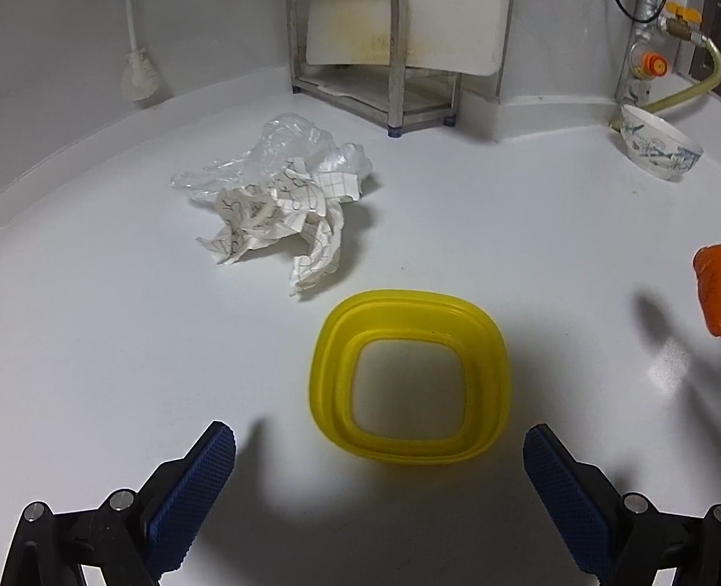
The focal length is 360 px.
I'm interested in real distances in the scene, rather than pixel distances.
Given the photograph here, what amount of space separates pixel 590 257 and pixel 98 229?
35.9 cm

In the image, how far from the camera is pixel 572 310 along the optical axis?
166 millimetres

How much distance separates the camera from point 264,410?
13.3 centimetres

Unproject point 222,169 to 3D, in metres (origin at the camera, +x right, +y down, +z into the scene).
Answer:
(-0.099, -0.090, 0.236)

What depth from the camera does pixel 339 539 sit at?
3.91 inches

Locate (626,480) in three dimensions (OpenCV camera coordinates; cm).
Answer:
(11.0, 7.5, 10.3)

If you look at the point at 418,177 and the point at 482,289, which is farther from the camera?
the point at 418,177

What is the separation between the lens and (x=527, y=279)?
181 mm

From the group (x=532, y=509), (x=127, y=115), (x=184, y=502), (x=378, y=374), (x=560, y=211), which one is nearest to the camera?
(x=184, y=502)

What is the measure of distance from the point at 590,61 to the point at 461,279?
397 millimetres

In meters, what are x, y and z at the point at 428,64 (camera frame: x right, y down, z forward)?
(0.050, -0.181, 0.239)

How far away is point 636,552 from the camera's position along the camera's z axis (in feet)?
0.129

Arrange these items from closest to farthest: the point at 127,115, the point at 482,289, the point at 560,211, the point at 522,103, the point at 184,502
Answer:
the point at 184,502
the point at 482,289
the point at 560,211
the point at 522,103
the point at 127,115

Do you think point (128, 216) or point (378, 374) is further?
point (128, 216)

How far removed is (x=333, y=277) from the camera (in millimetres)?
183

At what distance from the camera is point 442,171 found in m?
0.259

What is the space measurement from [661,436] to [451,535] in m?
0.112

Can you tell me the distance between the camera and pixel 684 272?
190mm

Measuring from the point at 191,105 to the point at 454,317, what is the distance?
1.351 feet

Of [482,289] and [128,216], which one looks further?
[128,216]

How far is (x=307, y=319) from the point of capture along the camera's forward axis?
164mm

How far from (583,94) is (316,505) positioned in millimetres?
518

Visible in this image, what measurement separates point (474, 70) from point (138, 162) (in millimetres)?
327
